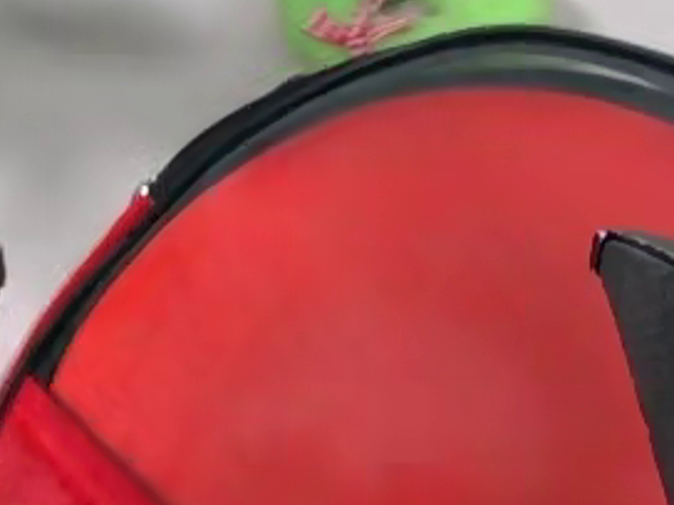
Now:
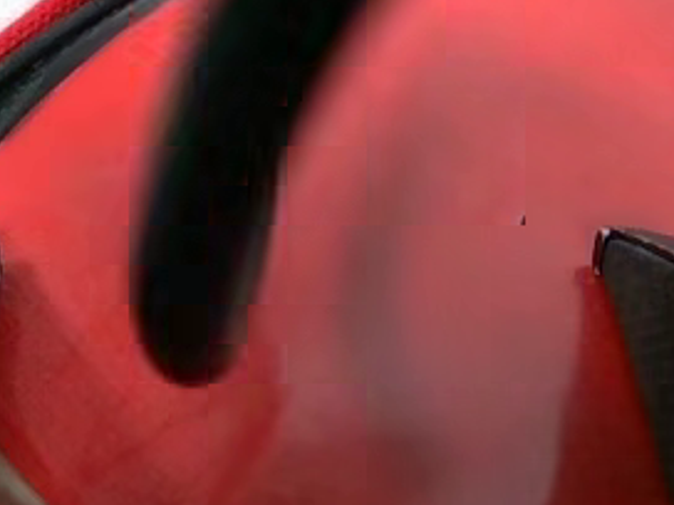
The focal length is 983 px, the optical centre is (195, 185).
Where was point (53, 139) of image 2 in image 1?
[107, 368]
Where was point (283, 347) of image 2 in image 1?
[221, 459]
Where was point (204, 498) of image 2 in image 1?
out of view
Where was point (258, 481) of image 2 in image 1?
out of view
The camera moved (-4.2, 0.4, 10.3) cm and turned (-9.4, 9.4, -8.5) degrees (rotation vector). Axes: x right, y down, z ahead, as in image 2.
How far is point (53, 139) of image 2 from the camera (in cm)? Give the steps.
Same point in image 1: (107, 368)
Lens distortion: small
With the camera's turn undone = (107, 368) rotated by (9.4, -9.4, 8.5) degrees = (-71, 181)
Disparity in x = -71 - 53 = -124 px
Pixels from centre = -71 - 195 = -266 px
Depth = (focal length · move right - pixels from centre · move ahead) / disparity = (983 · (-4.2) - (-266) · 10.3) / (-124) = (-4128.6 - (-2739.8)) / (-124) = -1388.8 / (-124) = 11.2 cm
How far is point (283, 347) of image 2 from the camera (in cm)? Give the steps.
Same point in image 1: (221, 459)
Lens distortion: small
With the camera's turn undone = (221, 459) rotated by (9.4, -9.4, 8.5) degrees = (32, 283)
Disparity in x = 32 - 283 = -251 px
Pixels from centre = 32 - 195 = -163 px
Depth = (focal length · move right - pixels from centre · move ahead) / disparity = (983 · (-4.2) - (-163) · 10.3) / (-251) = (-4128.6 - (-1678.9)) / (-251) = -2449.7 / (-251) = 9.8 cm
